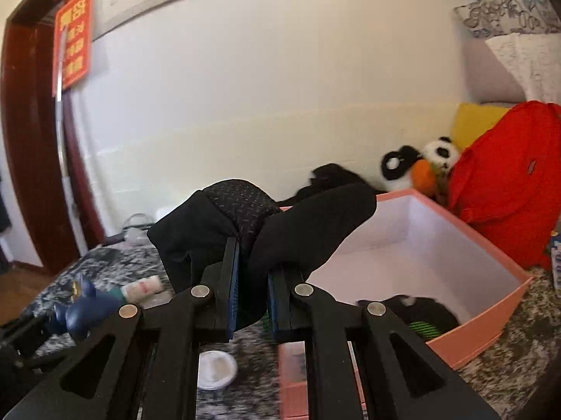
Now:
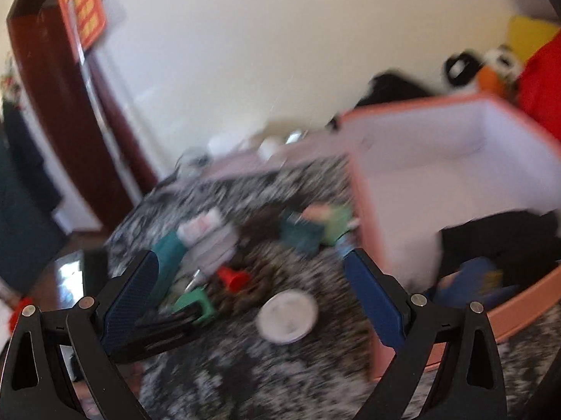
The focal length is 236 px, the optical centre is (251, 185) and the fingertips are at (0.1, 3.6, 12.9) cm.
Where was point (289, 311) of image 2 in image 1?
[214, 366]
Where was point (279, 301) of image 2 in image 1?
[205, 357]
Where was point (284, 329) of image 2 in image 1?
[209, 379]
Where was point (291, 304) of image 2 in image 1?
[215, 361]
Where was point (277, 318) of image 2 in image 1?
[204, 370]
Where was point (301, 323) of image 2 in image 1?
[223, 376]
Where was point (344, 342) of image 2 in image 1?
[260, 393]
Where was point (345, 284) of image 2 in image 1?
[263, 347]
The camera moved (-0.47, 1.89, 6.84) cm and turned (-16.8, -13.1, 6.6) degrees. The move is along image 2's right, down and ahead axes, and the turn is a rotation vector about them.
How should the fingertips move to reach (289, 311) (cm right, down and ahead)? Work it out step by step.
Same point in image 1: (214, 366)
Lens distortion: too large to triangulate
Estimated depth ≈ 22.3 cm
Right of the camera ≈ 4.1 cm
Down from the camera ≈ 13.3 cm
From the fingertips = (right, down, depth) − fingertips = (4.1, 13.3, 22.3) − (0.1, 3.6, 12.9) = (4.0, 9.7, 9.4) cm
Between the fingers? no
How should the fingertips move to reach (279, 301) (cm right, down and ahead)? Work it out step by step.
Same point in image 1: (205, 357)
Lens distortion: too large to triangulate
Estimated depth ≈ 23.8 cm
Right of the camera ≈ 3.1 cm
Down from the camera ≈ 12.8 cm
From the fingertips = (right, down, depth) − fingertips = (3.1, 12.8, 23.8) − (0.1, 3.6, 12.9) = (3.0, 9.2, 10.9) cm
Between the fingers? no
